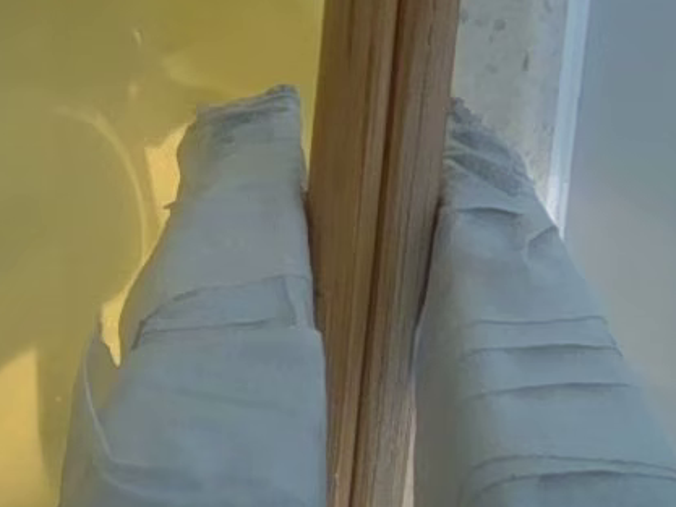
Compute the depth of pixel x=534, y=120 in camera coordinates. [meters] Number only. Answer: 0.244
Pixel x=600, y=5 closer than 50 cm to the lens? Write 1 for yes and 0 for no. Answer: 1
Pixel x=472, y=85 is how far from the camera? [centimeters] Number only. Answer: 24.3
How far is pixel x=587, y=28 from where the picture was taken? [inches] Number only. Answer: 9.8
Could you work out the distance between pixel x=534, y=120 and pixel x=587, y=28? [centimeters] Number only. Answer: 2.6
